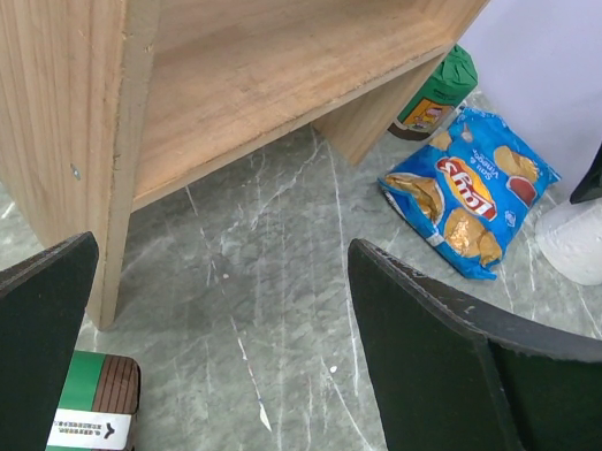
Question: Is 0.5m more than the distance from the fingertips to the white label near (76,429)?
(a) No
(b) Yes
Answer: (b) Yes

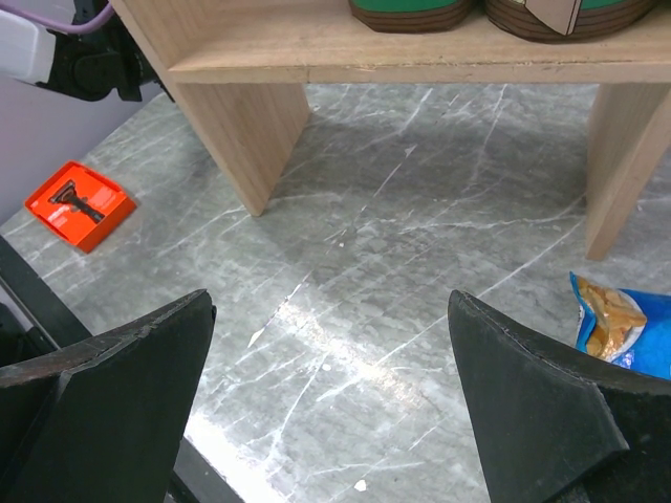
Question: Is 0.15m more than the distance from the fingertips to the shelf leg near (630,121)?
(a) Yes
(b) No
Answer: (b) No

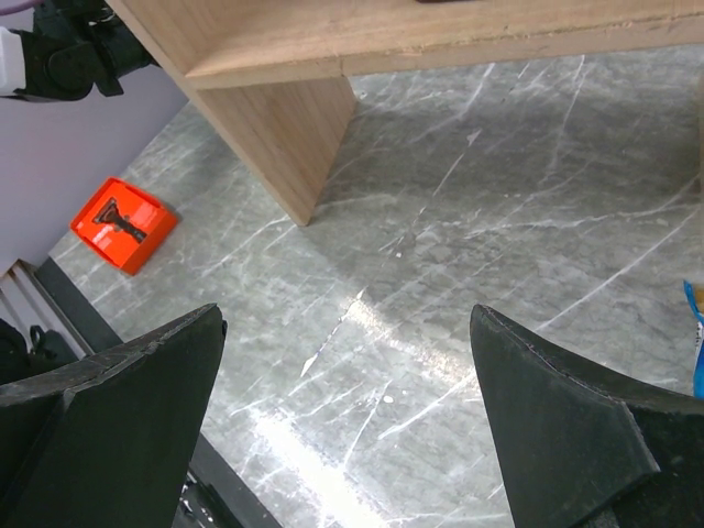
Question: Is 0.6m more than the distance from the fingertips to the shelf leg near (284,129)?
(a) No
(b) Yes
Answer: (b) Yes

